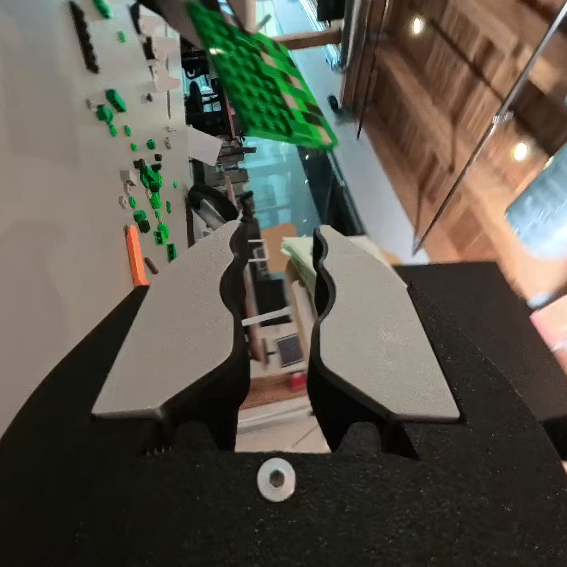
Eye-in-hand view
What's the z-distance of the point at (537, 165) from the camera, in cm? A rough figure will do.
289 centimeters
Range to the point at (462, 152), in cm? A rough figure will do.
353 centimeters
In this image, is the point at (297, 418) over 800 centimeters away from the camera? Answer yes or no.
No
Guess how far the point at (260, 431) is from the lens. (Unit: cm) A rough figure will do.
364 centimeters
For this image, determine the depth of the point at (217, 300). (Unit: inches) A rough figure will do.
3 inches
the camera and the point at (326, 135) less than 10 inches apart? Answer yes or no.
Yes
